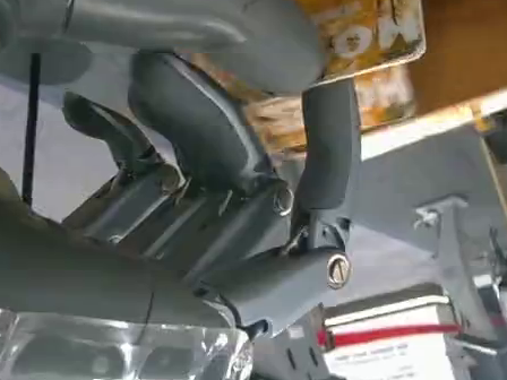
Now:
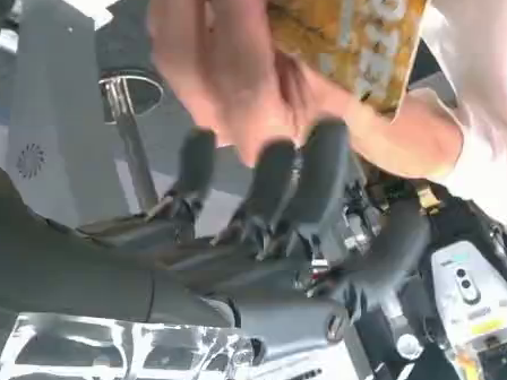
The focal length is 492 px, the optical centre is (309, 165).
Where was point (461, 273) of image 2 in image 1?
out of view
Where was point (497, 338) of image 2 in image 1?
out of view
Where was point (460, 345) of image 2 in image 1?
out of view
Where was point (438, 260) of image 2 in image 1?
out of view
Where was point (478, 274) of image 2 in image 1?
out of view
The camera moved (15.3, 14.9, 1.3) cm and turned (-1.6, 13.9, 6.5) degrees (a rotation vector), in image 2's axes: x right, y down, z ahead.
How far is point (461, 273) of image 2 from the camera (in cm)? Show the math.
Match in image 1: out of view, so can't triangulate
Depth ≈ 175.6 cm
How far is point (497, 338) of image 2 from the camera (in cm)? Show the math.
Match in image 1: out of view, so can't triangulate
Depth ≈ 172.5 cm
